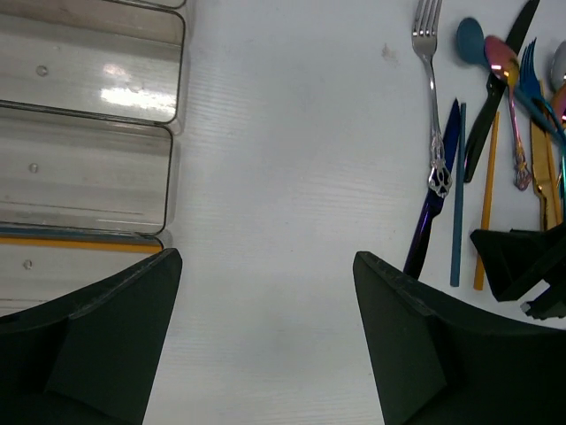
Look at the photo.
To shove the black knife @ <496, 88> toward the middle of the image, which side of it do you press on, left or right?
right

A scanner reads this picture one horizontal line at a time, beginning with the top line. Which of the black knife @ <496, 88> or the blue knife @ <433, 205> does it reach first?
the black knife

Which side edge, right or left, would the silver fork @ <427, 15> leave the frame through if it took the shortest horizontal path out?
right

